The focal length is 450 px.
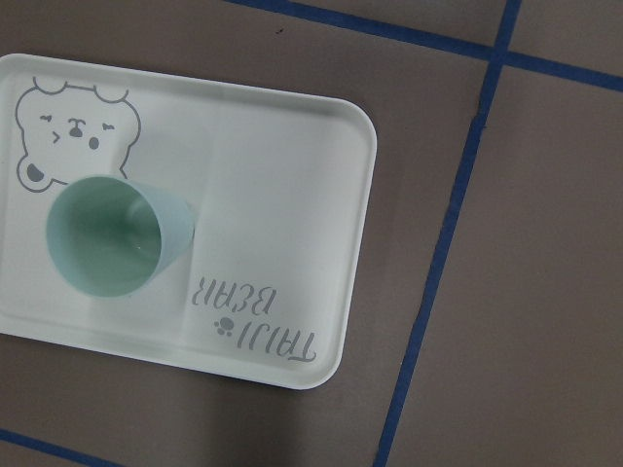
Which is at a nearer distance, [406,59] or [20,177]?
[406,59]

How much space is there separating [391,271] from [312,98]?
0.142 m

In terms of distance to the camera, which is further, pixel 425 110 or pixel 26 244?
pixel 26 244

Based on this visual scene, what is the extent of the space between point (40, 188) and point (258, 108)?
0.188 metres

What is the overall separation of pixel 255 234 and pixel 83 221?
12.0 centimetres

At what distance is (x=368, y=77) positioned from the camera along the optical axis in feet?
1.087

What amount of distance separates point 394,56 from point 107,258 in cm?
25.4

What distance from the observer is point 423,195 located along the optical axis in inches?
13.24

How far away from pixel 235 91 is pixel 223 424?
10.43 inches

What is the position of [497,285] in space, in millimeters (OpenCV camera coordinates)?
(140, 40, 340)

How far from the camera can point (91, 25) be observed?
344 mm

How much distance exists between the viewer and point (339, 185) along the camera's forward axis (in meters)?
0.339

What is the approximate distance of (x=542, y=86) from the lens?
322mm

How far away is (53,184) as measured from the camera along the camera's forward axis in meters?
0.359

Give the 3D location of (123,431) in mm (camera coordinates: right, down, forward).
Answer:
(-159, 167, 376)

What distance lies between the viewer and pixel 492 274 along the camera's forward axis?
33.9 centimetres

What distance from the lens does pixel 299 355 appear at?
0.356 metres

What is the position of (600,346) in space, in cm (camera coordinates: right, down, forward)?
(21.7, 8.7, 33.8)

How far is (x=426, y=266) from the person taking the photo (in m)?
0.342

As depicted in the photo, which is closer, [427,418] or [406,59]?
[406,59]

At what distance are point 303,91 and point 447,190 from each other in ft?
0.426
